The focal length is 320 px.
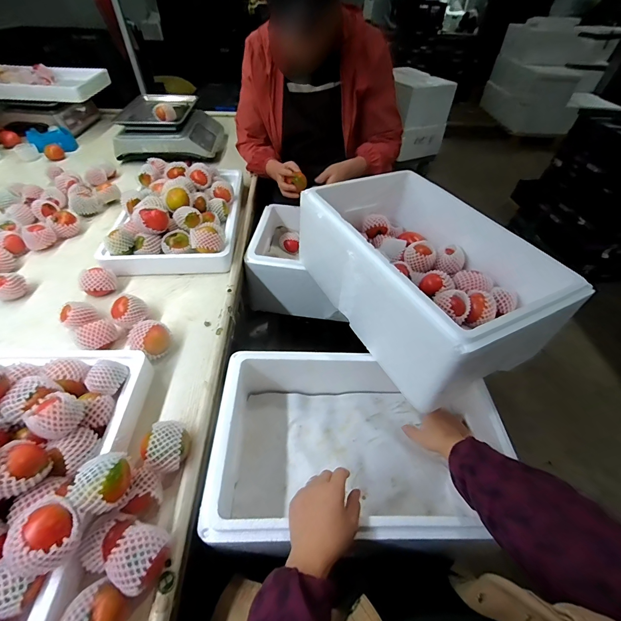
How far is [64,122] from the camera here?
131.7cm

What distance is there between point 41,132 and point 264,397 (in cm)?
145.5

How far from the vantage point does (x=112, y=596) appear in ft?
1.14

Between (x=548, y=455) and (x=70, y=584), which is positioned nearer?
(x=70, y=584)

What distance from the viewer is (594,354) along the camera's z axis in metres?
1.61

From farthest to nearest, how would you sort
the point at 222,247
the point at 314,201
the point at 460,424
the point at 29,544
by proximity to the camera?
1. the point at 222,247
2. the point at 314,201
3. the point at 460,424
4. the point at 29,544

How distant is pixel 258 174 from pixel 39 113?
3.307 feet

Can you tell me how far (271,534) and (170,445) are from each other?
0.18 metres

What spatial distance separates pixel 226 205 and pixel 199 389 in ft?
1.76

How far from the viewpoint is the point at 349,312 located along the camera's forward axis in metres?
0.63

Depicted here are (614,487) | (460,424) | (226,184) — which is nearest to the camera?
(460,424)

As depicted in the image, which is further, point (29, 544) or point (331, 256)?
point (331, 256)

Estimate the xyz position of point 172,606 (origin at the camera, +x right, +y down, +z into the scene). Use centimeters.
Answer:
(-16.2, 34.9, 37.4)

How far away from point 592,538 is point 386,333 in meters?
0.33

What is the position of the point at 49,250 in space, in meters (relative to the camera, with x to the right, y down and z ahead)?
(-0.691, -0.158, 0.840)

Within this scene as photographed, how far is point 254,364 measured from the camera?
1.962 ft

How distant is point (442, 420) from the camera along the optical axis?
1.832 ft

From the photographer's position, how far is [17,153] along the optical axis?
1.19 meters

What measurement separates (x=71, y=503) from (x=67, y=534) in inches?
1.21

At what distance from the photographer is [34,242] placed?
2.627 ft

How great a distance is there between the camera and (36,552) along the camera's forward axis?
0.32 m

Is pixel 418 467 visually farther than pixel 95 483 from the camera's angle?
Yes

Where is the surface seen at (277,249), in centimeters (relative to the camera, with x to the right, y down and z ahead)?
(-10.5, -19.2, 100.1)
